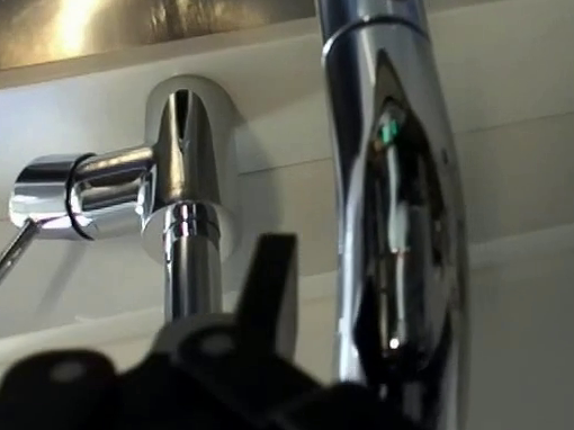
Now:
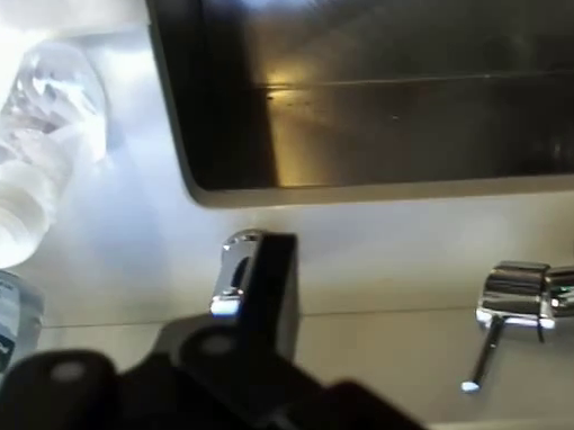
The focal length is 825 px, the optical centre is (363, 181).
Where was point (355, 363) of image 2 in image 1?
out of view
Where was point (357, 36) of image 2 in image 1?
out of view
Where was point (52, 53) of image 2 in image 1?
out of view
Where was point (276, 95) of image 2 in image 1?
out of view
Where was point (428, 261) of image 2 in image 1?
out of view
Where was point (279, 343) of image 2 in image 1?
on the gripper
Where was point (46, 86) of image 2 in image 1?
out of view
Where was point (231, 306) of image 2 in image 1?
out of view
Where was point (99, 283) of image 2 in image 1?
out of view
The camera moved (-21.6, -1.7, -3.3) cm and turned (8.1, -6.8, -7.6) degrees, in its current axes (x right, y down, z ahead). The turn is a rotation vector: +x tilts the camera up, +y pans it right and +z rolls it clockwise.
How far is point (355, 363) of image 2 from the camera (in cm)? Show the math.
Match in image 1: out of view, so can't triangulate
Estimated depth ≈ 55.7 cm
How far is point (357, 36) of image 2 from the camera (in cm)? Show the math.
Match in image 1: out of view, so can't triangulate
Estimated depth ≈ 65.3 cm
